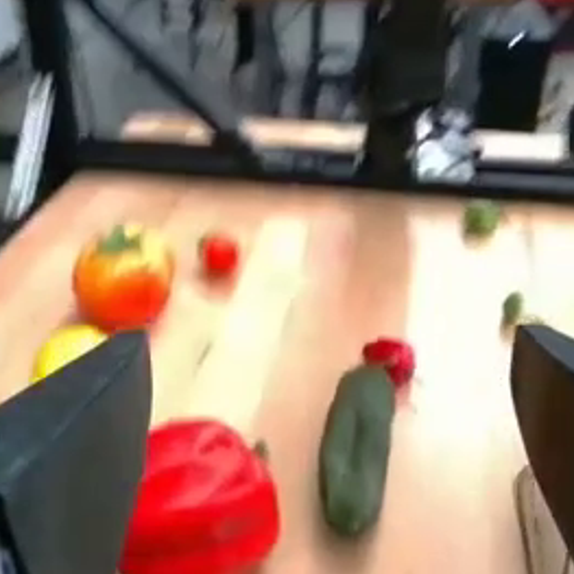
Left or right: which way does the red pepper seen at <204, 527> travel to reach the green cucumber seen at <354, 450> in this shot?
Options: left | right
right
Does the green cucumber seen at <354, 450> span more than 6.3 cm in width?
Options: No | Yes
No
